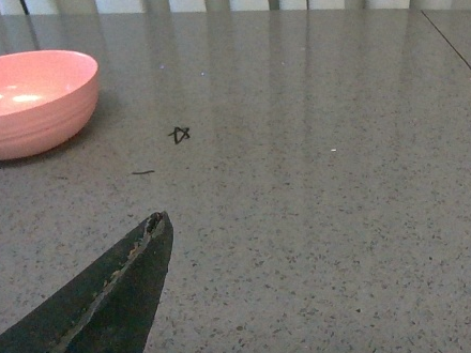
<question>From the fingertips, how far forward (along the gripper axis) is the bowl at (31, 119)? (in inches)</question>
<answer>The bowl at (31, 119): 7.4 inches.</answer>
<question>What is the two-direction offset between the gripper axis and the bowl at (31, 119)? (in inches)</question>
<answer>To line the gripper up with the bowl at (31, 119) in its own frame, it should move 7.9 inches left and 3.1 inches down.</answer>
